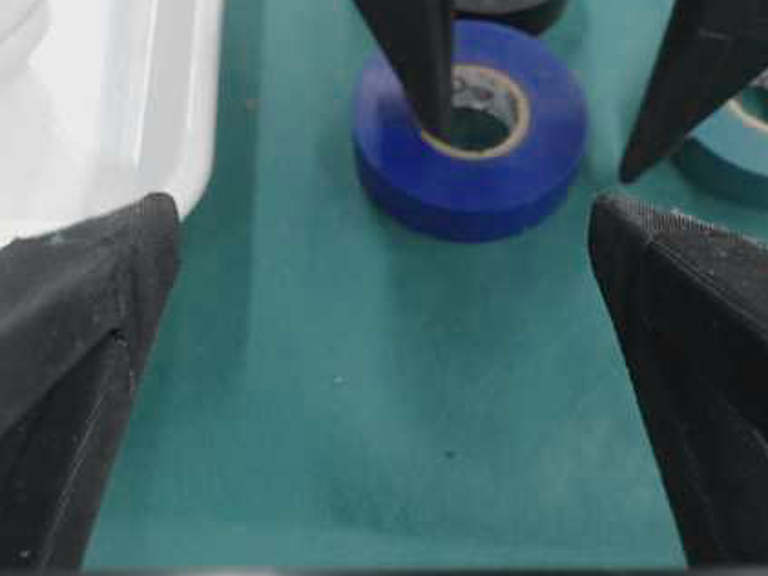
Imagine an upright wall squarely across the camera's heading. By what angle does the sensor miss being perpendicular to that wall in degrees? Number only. 29
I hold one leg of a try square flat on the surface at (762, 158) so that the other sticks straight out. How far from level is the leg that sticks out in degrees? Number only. 89
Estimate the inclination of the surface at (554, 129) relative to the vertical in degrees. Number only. 88
